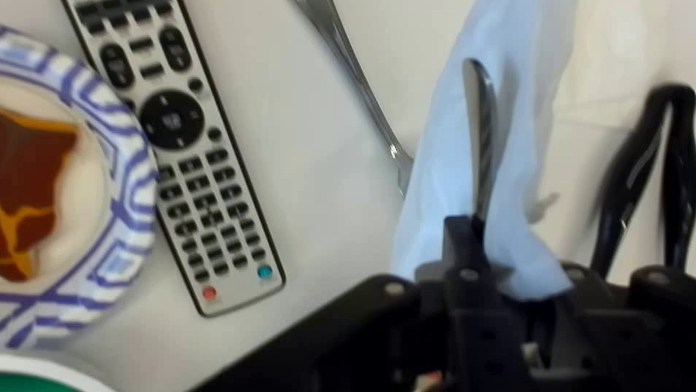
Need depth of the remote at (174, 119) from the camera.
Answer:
27.6 cm
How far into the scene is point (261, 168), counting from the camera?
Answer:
30.5 cm
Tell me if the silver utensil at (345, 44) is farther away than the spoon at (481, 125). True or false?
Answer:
true
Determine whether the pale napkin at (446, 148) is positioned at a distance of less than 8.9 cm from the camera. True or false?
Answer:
false
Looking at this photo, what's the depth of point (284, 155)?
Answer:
30.6 cm
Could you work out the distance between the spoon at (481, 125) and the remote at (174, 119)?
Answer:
17.8 cm
